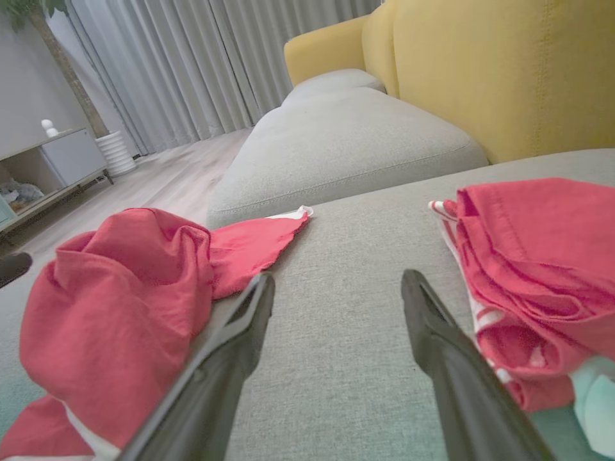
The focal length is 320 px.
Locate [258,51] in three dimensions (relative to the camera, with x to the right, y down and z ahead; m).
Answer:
(-0.472, -1.754, 3.284)

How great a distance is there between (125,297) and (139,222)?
0.228 feet

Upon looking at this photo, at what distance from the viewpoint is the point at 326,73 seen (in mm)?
2519

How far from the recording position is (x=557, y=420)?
0.120 metres

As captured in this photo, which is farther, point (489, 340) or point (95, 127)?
point (95, 127)

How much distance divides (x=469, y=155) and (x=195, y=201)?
5.114 feet

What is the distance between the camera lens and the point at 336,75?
216.3cm

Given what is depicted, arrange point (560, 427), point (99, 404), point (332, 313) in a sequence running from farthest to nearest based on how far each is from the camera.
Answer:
point (332, 313)
point (99, 404)
point (560, 427)

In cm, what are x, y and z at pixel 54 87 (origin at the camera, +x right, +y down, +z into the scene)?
(-218.7, -123.6, 293.6)

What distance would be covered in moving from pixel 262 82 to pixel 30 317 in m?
3.606

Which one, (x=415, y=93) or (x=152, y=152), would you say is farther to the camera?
(x=152, y=152)

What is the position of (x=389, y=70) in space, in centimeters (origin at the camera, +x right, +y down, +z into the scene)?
(38.3, -74.7, 150.3)

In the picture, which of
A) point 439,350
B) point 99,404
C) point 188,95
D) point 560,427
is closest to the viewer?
point 439,350

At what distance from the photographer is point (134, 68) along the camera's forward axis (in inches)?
134.75

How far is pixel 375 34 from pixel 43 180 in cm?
243.3

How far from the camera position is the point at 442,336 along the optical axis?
7.6cm

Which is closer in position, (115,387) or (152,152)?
(115,387)

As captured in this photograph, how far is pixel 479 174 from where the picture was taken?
36.3cm

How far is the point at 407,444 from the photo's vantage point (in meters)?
0.133

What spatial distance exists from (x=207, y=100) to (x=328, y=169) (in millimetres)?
3368

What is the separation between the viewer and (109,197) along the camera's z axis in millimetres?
2467

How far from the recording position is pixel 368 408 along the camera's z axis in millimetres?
151

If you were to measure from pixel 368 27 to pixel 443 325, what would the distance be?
7.554 feet
